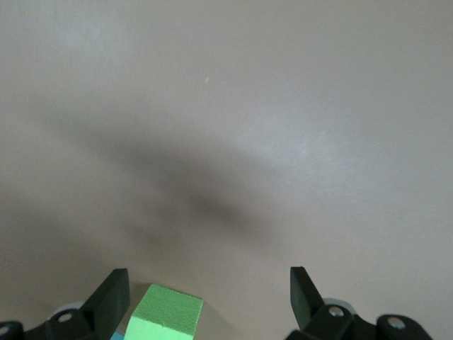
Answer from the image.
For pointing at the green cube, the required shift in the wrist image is down.
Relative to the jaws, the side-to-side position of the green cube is five centimetres to the left.
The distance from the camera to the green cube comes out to twenty-five centimetres.
